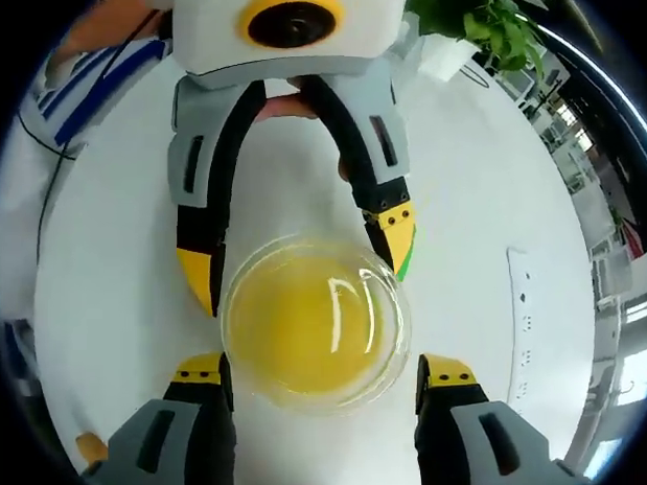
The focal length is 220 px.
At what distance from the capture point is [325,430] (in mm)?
110

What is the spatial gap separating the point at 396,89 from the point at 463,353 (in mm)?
351

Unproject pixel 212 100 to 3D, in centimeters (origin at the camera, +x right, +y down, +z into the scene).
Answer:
(-4.6, -5.9, 6.9)

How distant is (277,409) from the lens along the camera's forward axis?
0.366 ft

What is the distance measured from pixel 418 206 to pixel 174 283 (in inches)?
8.14

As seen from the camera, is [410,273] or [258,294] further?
[410,273]

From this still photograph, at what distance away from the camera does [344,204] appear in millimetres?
171

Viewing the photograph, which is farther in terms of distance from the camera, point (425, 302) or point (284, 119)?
point (284, 119)

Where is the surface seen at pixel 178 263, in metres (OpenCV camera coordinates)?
(-0.104, 0.014, 0.133)

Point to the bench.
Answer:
[113,253]

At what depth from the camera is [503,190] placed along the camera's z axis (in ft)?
0.753

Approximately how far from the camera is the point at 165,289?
0.125 meters

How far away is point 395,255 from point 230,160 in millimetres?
100

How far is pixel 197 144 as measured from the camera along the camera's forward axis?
0.078 meters

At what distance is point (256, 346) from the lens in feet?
0.356

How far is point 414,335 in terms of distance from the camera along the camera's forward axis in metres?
0.143

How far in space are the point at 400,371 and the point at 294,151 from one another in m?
0.195
